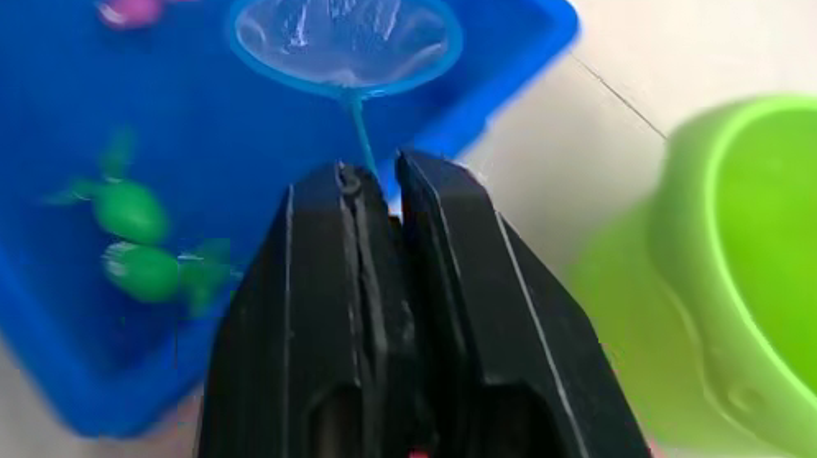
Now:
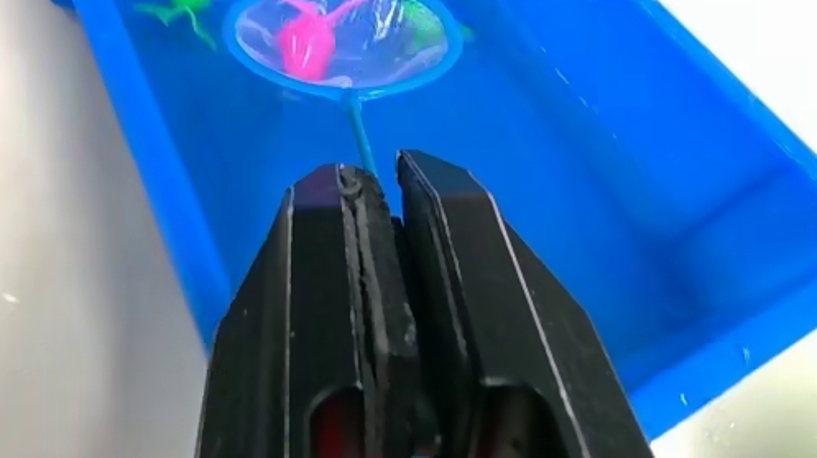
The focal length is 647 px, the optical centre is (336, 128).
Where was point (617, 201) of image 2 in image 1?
hidden
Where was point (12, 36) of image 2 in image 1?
out of view
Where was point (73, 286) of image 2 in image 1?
out of view
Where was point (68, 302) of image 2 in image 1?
out of view
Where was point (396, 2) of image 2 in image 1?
moved
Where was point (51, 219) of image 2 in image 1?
out of view
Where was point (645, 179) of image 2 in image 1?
hidden
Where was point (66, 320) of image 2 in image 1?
out of view
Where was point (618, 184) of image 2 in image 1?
hidden
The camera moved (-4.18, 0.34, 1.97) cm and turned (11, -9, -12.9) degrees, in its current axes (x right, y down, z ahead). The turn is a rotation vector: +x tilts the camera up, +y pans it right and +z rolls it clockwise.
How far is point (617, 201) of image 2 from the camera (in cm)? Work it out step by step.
Same point in image 1: hidden, so can't triangulate
Depth by eye ~ 25.0 cm
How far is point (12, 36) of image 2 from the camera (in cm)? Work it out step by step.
Same point in image 1: out of view, so can't triangulate
Depth by eye ~ 26.5 cm
